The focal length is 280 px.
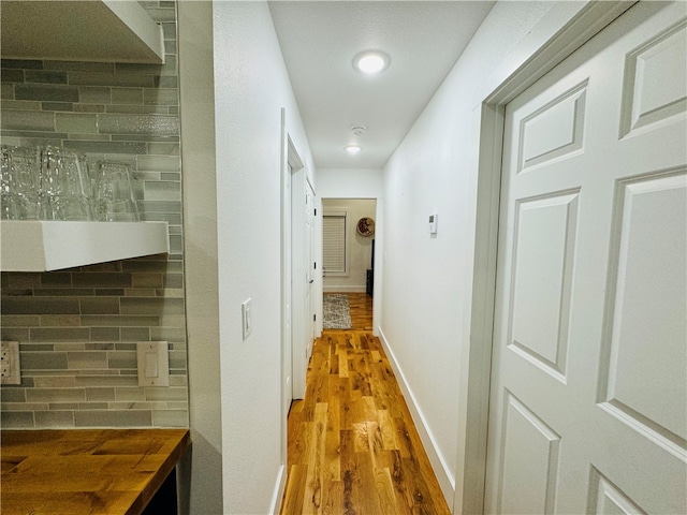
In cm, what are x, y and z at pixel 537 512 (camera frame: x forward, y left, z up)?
(100, -68, -89)

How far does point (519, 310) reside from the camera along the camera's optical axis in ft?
3.61

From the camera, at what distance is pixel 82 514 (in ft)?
1.69

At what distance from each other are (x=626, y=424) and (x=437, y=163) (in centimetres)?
150

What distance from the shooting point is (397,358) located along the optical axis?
9.39 feet

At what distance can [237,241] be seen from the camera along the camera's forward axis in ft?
2.86

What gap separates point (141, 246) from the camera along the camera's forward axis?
0.63m

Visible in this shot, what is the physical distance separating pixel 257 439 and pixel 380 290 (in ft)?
9.61

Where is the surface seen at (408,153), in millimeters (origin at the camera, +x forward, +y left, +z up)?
(2521, -576, 918)

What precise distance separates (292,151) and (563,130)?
1.49 m

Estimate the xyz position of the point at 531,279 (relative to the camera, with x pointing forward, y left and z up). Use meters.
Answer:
(1.03, -0.68, -0.08)

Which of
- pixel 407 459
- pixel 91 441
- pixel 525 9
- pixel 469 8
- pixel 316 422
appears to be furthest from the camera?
pixel 316 422

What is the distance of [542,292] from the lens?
97 cm

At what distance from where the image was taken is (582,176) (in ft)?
2.69

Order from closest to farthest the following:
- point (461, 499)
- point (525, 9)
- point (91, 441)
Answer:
point (91, 441) < point (525, 9) < point (461, 499)

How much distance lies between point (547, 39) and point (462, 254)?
84 cm

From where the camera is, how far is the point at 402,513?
58.2 inches

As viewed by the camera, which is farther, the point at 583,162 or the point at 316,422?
the point at 316,422

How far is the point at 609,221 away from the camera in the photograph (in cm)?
74

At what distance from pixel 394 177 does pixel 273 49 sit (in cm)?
204

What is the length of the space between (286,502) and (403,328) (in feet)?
5.17

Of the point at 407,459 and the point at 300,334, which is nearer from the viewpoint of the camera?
the point at 407,459

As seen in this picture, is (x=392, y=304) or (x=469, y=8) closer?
(x=469, y=8)
